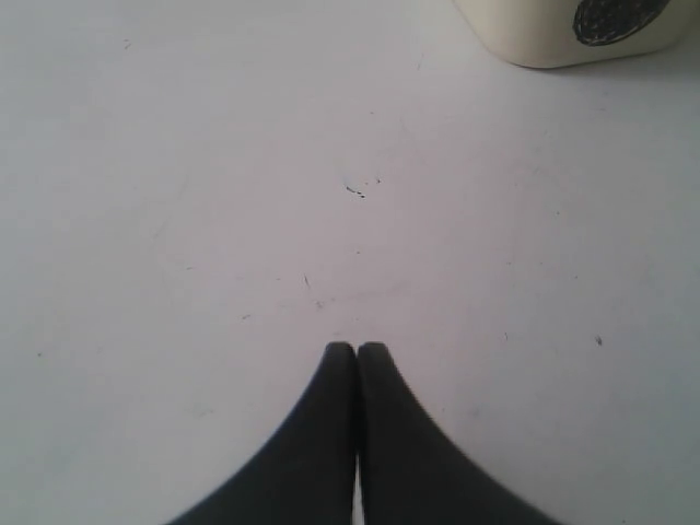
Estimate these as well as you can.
Work out how far pixel (506, 387) is from the circle bin at pixel (547, 33). Give it in centimetres. Answer in JSON. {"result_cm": 25.5}
Work out how far pixel (220, 36) is from pixel (358, 336). Give it in centimetres. Answer in JSON. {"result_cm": 31.2}
Work out how far pixel (673, 237) is from pixel (141, 149). Give it in centimetres. Answer in JSON. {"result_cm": 31.3}
Work out how far pixel (56, 477) is from pixel (476, 305). Give it in centimetres. Answer in JSON. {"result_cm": 18.8}
The circle bin at pixel (547, 33) — depth? Give it in centimetres. Answer in JSON. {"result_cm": 36.7}
What's farther from the viewpoint: pixel (141, 149) or pixel (506, 387)? Answer in JSON. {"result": "pixel (141, 149)"}
Is pixel (56, 477) more than 30 centimetres from where the picture was taken? Answer in JSON. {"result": false}
